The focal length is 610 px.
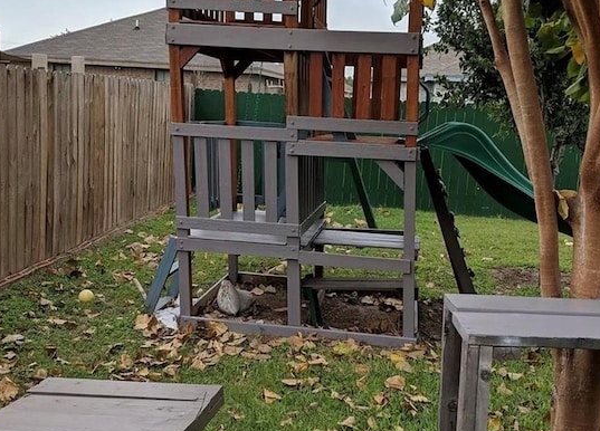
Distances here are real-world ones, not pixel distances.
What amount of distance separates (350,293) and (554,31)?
115 inches

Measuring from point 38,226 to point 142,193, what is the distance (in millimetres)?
2935

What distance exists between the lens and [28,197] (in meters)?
5.27

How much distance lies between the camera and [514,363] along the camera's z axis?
3.72 meters

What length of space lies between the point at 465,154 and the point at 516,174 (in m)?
0.67

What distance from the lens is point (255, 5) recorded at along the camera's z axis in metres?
3.93

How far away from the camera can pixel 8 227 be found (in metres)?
5.00

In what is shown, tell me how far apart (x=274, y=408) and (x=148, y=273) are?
2.85 metres

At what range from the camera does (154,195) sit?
8940 millimetres

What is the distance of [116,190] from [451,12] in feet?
15.0

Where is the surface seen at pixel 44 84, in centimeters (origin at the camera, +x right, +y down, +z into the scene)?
(-231, -119, 550)

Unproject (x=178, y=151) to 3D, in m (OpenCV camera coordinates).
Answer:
(-0.85, -0.45, 4.23)

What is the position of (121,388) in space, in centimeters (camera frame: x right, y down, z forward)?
(-73, 70, 250)

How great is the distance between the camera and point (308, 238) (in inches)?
174

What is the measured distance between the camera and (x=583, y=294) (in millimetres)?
2033

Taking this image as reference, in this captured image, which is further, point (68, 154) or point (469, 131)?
point (68, 154)

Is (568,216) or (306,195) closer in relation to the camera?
(568,216)

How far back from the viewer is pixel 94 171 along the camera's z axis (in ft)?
21.9

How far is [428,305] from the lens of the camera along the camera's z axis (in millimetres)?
5005

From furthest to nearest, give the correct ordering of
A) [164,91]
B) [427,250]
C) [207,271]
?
[164,91] → [427,250] → [207,271]

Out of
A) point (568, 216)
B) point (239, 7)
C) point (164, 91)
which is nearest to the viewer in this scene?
point (568, 216)

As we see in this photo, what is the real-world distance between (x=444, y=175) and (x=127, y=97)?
5533 millimetres

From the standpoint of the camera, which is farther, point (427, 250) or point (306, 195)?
point (427, 250)
